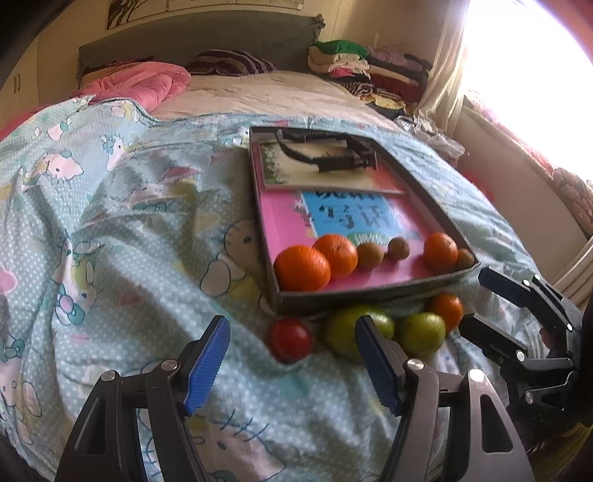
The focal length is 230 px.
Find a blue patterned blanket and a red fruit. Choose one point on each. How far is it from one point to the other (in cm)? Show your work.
Blue patterned blanket: at (130, 241), depth ~ 17.7 cm
Red fruit: at (290, 339), depth ~ 14.2 cm
Difference in the image plane ~ 17.0 cm
Depth difference = 17.7 - 14.2 = 3.5 cm
Total distance = sqrt(difference in the image plane**2 + depth difference**2) = sqrt(17.0**2 + 3.5**2) = 17.4 cm
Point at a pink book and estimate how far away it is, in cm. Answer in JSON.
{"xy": [356, 219], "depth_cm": 24.6}
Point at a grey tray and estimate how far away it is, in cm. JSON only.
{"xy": [371, 293], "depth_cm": 15.8}
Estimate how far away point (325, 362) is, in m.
0.15
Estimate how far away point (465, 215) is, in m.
0.30
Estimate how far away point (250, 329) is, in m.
0.15
